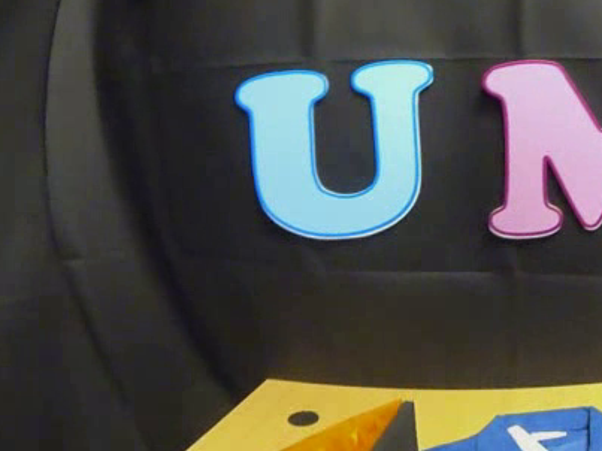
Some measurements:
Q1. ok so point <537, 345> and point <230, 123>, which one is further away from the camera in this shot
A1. point <230, 123>

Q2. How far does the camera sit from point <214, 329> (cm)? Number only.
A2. 99.2

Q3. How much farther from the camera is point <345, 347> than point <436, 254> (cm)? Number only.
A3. 11.4

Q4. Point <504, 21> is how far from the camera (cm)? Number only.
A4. 63.5

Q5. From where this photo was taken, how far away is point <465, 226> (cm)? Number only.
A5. 71.9

